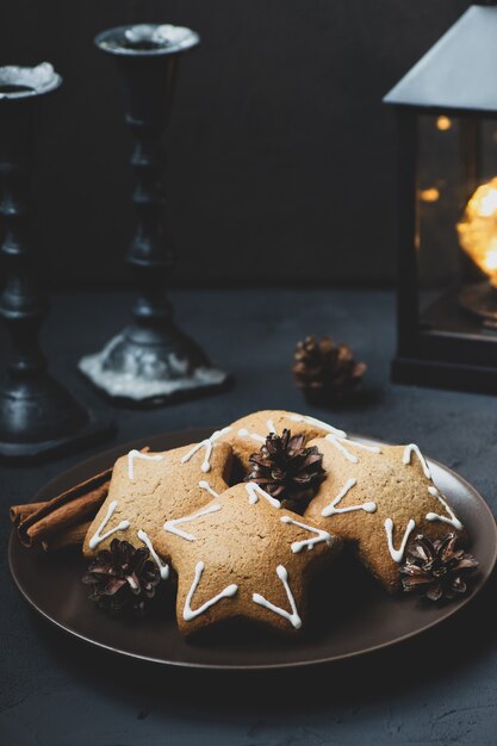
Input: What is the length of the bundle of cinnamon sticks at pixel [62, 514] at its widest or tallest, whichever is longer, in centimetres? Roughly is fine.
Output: 8
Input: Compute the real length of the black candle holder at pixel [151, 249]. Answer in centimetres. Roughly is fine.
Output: 23
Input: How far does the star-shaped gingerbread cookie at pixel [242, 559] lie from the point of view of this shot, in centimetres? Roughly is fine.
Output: 82
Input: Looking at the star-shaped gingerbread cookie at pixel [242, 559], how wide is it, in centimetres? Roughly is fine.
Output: 7
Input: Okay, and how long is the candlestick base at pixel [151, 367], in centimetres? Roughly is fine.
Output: 9
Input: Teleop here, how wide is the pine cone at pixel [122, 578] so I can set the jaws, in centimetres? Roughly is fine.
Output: 3
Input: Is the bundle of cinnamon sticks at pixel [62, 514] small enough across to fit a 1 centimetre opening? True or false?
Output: false
